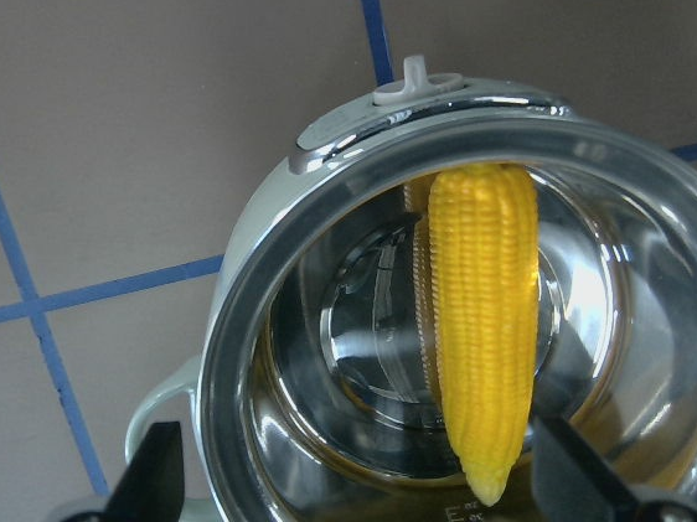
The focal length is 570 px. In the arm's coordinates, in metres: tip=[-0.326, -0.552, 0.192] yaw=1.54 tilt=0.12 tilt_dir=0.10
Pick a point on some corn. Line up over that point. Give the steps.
Corn: at (486, 324)
Going straight down, the gripper lands at: (328, 278)
Offset right in the picture ≈ 0.068 m
Offset up in the picture ≈ -0.008 m
Picture right, in the arm's axes = (cos(yaw), sin(yaw)) = (cos(1.54), sin(1.54)) = (0.031, 1.000)
Picture up, in the arm's axes = (-sin(yaw), cos(yaw)) = (-1.000, 0.031)
Move = offset right * picture right + offset up * picture up = 0.068 * (0.031, 1.000) + (-0.008) * (-1.000, 0.031) = (0.010, 0.068) m
New position = tip + move = (-0.326, -0.552) + (0.010, 0.068) = (-0.316, -0.484) m
Distance to move = sqrt(0.010^2 + 0.068^2) = 0.069 m
Lined up to begin with (within 0.02 m)? 0.069 >= 0.02, so no
